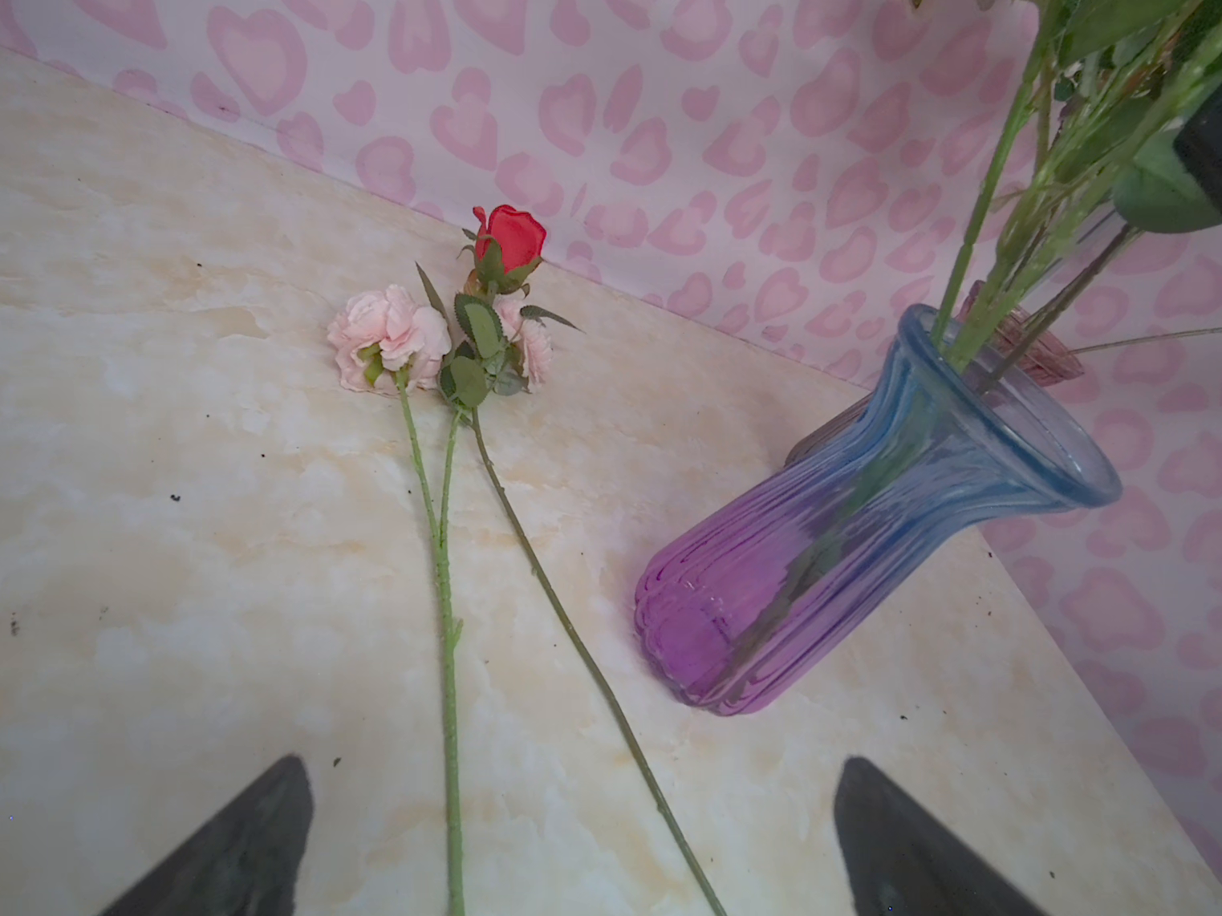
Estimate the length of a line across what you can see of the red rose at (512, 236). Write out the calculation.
Real span ≈ 5.0 cm
Opposite edges: (480, 239), (545, 235)
Apparent span = √((545 - 480)² + (239 - 235)²) = 65 px
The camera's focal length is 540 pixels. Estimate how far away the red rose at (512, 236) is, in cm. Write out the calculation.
Distance from the camera = focal length × real span / apparent span = 540 × 5.0 / 65 = 41.5 cm
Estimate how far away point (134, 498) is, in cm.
25.7
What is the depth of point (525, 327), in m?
0.398
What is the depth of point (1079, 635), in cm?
63.7
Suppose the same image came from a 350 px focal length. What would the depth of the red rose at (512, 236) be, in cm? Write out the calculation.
Distance from the camera = focal length × real span / apparent span = 350 × 5.0 / 65 = 26.9 cm
